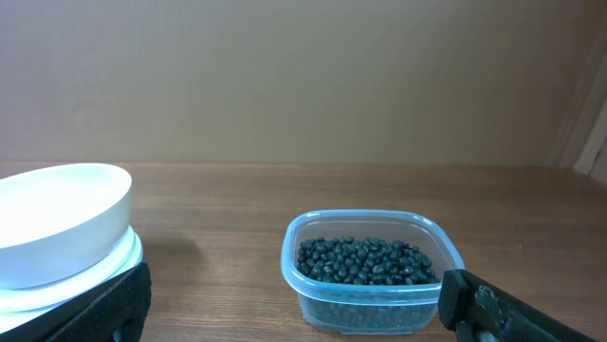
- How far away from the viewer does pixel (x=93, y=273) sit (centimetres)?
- About 30.4 cm.
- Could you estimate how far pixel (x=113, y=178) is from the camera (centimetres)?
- About 37.5 cm.
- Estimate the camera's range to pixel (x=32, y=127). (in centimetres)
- About 62.7 cm.
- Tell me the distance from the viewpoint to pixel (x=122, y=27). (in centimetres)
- About 54.0 cm.
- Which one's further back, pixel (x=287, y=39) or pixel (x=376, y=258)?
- Pixel (x=287, y=39).
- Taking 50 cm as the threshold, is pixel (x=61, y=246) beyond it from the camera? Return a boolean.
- False
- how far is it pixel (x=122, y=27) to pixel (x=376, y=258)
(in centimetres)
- About 56.9 cm.
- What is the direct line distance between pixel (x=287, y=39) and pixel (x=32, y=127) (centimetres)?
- About 55.5 cm.
